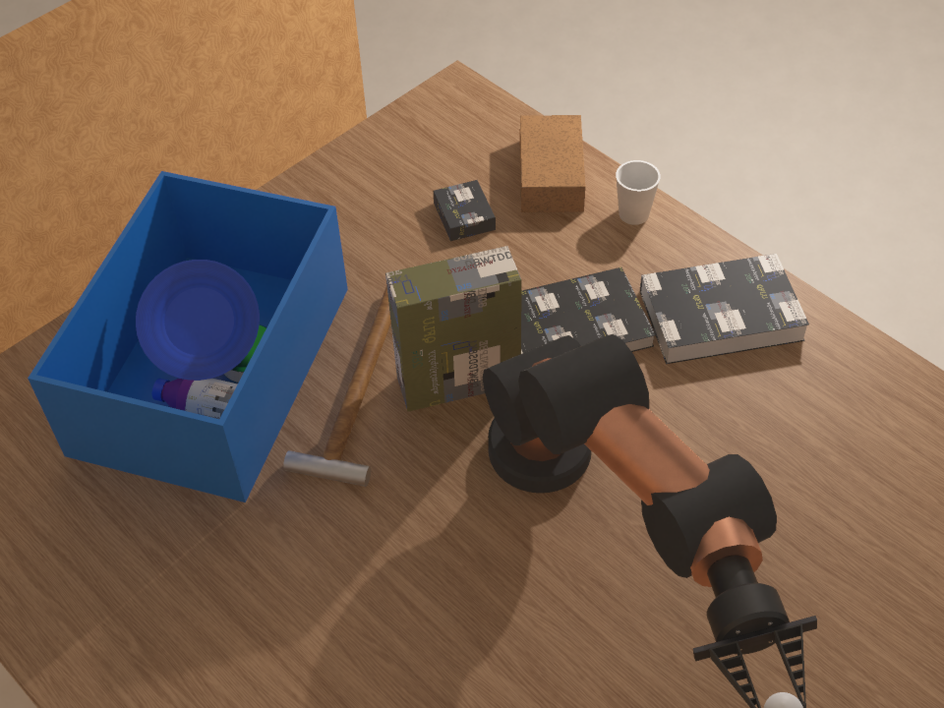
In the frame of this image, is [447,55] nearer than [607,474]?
No

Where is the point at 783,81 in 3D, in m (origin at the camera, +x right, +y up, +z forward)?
(0.741, 0.649, 3.113)

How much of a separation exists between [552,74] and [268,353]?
1.71m

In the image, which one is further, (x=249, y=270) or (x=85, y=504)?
(x=249, y=270)

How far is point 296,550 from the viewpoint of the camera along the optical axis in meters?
1.64

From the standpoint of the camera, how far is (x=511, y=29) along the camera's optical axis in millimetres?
3258

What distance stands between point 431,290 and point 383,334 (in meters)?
0.23

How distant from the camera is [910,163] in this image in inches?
115.23

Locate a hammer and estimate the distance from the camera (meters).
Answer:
[347,414], 1.736 meters

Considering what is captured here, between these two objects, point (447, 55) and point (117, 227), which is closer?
point (117, 227)

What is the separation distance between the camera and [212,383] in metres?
1.73

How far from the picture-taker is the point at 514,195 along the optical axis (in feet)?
6.63

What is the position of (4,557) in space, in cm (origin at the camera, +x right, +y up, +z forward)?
(-58.6, -25.5, 164.0)

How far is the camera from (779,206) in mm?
2853

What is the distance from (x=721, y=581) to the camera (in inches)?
54.76

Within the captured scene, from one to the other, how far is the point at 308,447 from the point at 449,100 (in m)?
0.72

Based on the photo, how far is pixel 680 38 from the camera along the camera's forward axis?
10.568ft

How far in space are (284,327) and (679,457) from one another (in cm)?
54.8
